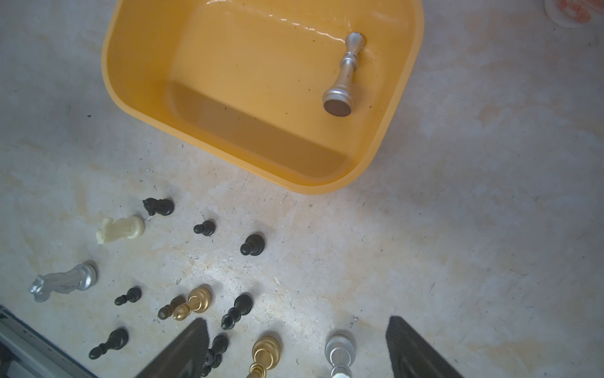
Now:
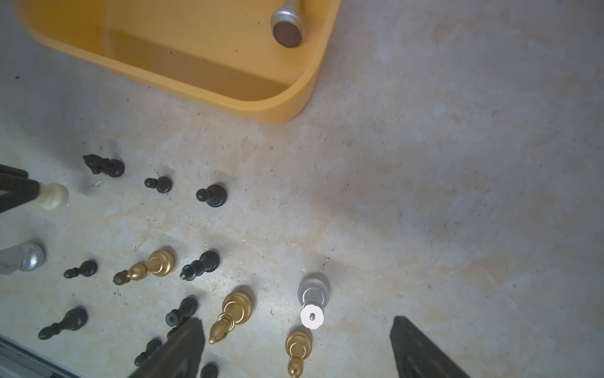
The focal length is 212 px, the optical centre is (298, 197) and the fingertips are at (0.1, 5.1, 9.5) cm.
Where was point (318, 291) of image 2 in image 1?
[346, 353]
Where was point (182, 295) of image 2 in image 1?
[215, 332]
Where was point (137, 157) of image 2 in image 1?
[186, 198]
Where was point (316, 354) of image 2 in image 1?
out of view
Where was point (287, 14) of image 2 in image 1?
[339, 94]
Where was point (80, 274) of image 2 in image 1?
[128, 300]
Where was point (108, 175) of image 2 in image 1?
[160, 214]
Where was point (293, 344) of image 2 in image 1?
out of view
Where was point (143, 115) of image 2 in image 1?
[195, 161]
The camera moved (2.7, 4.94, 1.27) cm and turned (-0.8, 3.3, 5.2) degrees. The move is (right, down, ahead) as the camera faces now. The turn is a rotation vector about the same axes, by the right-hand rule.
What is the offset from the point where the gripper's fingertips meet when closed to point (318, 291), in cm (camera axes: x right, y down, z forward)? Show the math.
Match in image 1: (346, 353)
Lens distortion: small, but non-square pixels can throw off triangulation
Depth ≈ 19.1 cm
Right of the camera ≈ 1.8 cm
Down from the camera ≈ 7.9 cm
Offset = (right, down, depth) − fingertips = (1.8, 7.9, 19.1) − (0.1, 5.1, 9.5) = (1.7, 2.8, 9.6) cm
Between the fingers? no
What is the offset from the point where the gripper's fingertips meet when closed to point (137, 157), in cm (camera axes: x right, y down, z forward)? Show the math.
Match in image 1: (186, 198)
Lens distortion: small
Without the rotation = (186, 198) rotated by (0.8, -3.3, -5.2) degrees = (170, 206)
Parallax in y = 206 − 157 = 49 px
Pixels from centre = 206 − 197 = 9 px
Depth = (focal length × move down − pixels from centre × move ahead) ÷ parallax = (212 × 4.94 − 9 × 1.27) ÷ 49 = (1047.28 − 11.43) ÷ 49 = 1035.85 ÷ 49 = 21.1 cm
Right of the camera ≈ -16.0 cm
Down from the camera ≈ -3.8 cm
Offset = (right, down, depth) − fingertips = (-16.0, -3.8, 21.1) − (0.1, 5.1, 9.5) = (-16.1, -8.9, 11.6) cm
Between the fingers? no
